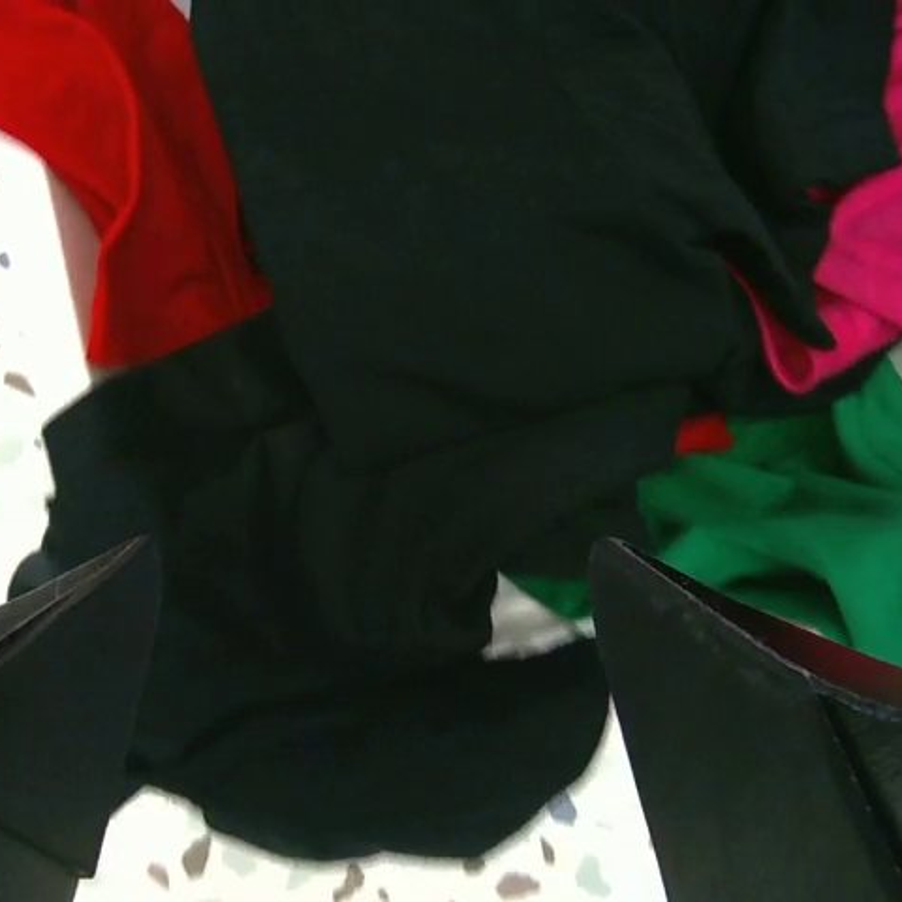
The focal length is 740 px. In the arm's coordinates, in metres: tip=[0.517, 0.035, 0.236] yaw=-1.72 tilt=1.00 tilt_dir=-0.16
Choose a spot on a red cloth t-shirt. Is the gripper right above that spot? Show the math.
Red cloth t-shirt: pixel (93, 132)
Spot straight below the gripper: (367, 553)
Gap right in the picture ≈ -0.082 m
Gap up in the picture ≈ 0.121 m
Picture right, in the arm's axes = (cos(yaw), sin(yaw)) = (cos(-1.72), sin(-1.72)) = (-0.149, -0.989)
Picture up, in the arm's axes = (-sin(yaw), cos(yaw)) = (0.989, -0.149)
Move = gap right · picture right + gap up · picture up = -0.082 · (-0.149, -0.989) + 0.121 · (0.989, -0.149) = (0.132, 0.063) m
New position = tip + move = (0.517, 0.035) + (0.132, 0.063) = (0.649, 0.098) m
Distance to move = √(0.132² + 0.063²) = 0.146 m
Lined up (within 0.02 m)? 0.146 ≥ 0.02, so no
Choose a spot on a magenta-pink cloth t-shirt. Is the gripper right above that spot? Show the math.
Magenta-pink cloth t-shirt: pixel (891, 226)
Spot straight below the gripper: (367, 553)
Gap right in the picture ≈ 0.197 m
Gap up in the picture ≈ 0.124 m
Picture right, in the arm's axes = (cos(yaw), sin(yaw)) = (cos(-1.72), sin(-1.72)) = (-0.149, -0.989)
Picture up, in the arm's axes = (-sin(yaw), cos(yaw)) = (0.989, -0.149)
Move = gap right · picture right + gap up · picture up = 0.197 · (-0.149, -0.989) + 0.124 · (0.989, -0.149) = (0.093, -0.213) m
New position = tip + move = (0.517, 0.035) + (0.093, -0.213) = (0.610, -0.178) m
Distance to move = √(0.093² + (-0.213)²) = 0.232 m
Lined up (within 0.02 m)? 0.232 ≥ 0.02, so no
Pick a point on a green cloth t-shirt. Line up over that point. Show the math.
Green cloth t-shirt: pixel (816, 536)
Spot straight below the gripper: (367, 553)
Gap right in the picture ≈ 0.142 m
Gap up in the picture ≈ 0.006 m
Picture right, in the arm's axes = (cos(yaw), sin(yaw)) = (cos(-1.72), sin(-1.72)) = (-0.149, -0.989)
Picture up, in the arm's axes = (-sin(yaw), cos(yaw)) = (0.989, -0.149)
Move = gap right · picture right + gap up · picture up = 0.142 · (-0.149, -0.989) + 0.006 · (0.989, -0.149) = (-0.015, -0.141) m
New position = tip + move = (0.517, 0.035) + (-0.015, -0.141) = (0.502, -0.106) m
Distance to move = √((-0.015)² + (-0.141)²) = 0.142 m
Lined up before moving (within 0.02 m)? 0.142 ≥ 0.02, so no
